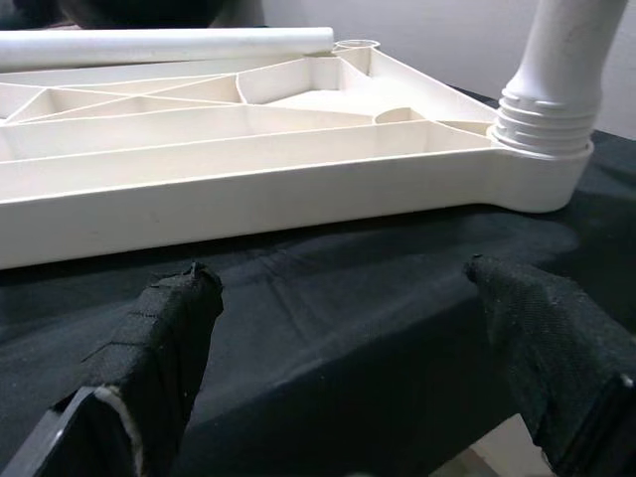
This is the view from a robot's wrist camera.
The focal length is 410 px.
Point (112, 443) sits 6 cm from the camera.
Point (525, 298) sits 8 cm from the camera.
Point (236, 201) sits 20 cm from the camera.
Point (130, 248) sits 20 cm from the camera.
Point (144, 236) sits 20 cm from the camera.
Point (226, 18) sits 93 cm from the camera.
